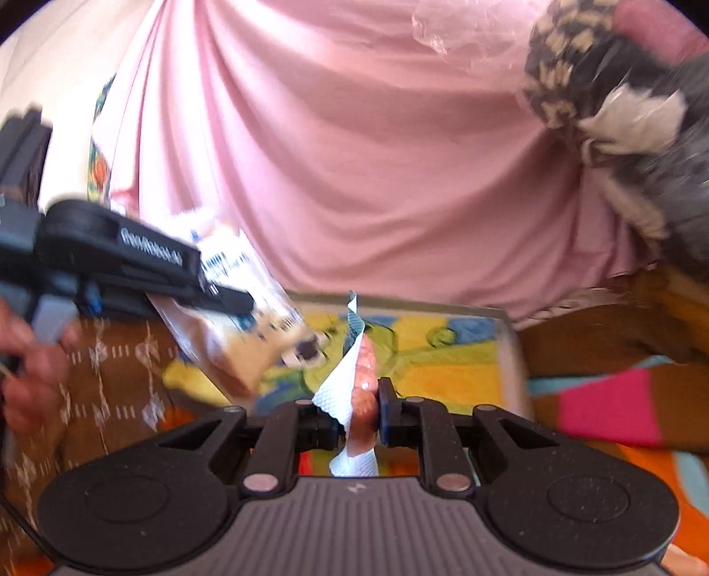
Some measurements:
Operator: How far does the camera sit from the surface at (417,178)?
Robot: ~17.6in.
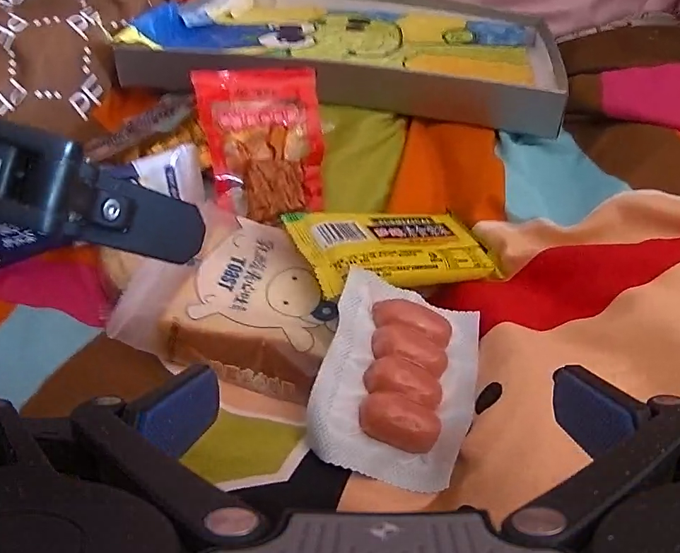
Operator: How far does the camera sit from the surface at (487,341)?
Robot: ~8.9in.
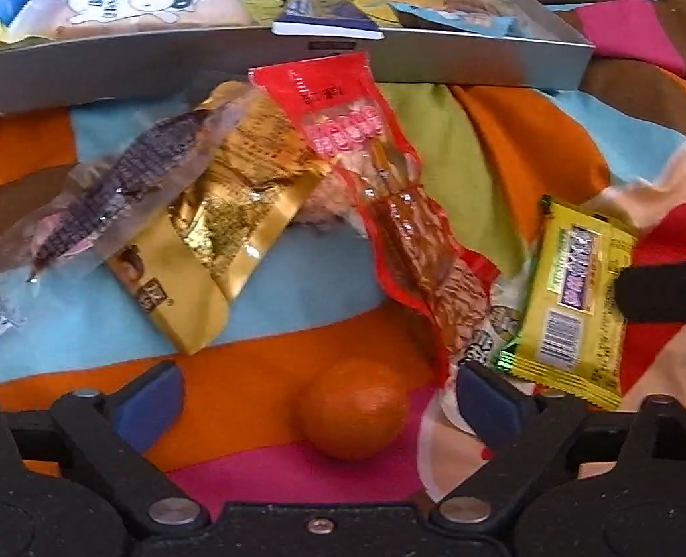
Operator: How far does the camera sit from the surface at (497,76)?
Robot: ~10.4in.
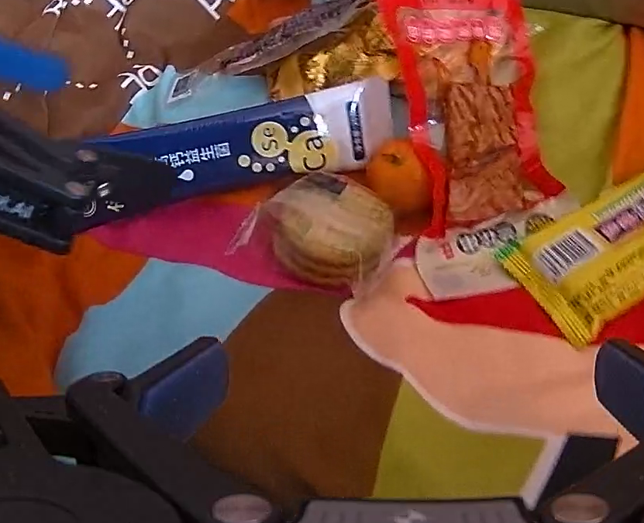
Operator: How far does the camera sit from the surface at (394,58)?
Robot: ~10.7in.
